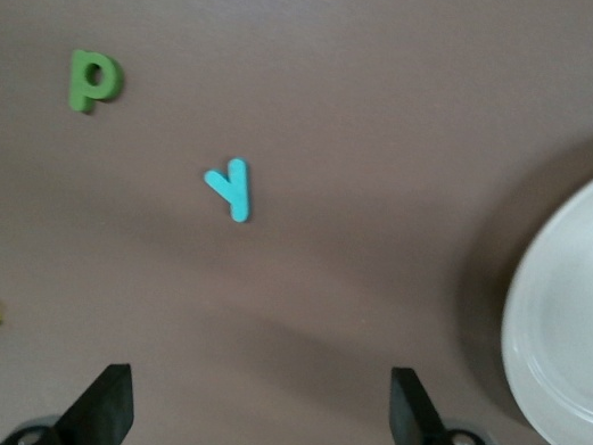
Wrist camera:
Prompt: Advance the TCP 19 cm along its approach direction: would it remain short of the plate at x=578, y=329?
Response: No

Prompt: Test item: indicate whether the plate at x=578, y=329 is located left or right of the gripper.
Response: Right

